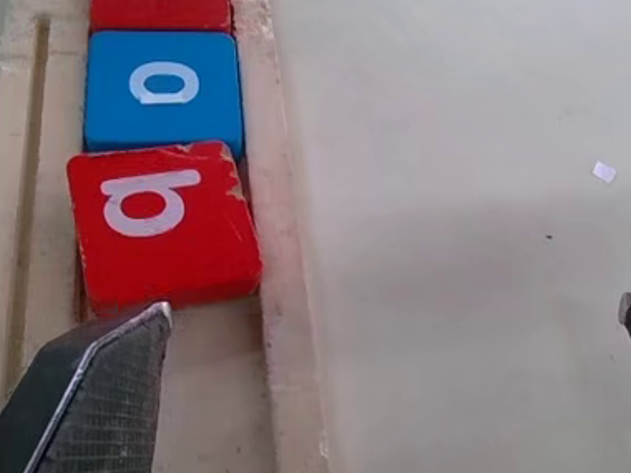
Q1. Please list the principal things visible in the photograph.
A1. Red and blue letter blocks, a beige grooved frame, a pale surface, a small white scrap and dark gripper fingers.

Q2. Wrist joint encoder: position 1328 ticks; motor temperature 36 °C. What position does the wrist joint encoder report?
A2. 1328 ticks.

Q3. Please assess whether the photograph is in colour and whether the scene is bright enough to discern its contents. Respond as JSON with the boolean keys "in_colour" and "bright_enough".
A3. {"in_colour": true, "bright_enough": true}

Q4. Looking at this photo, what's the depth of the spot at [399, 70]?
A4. 164mm.

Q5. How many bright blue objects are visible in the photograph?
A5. One.

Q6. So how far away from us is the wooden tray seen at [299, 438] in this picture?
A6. 107mm.

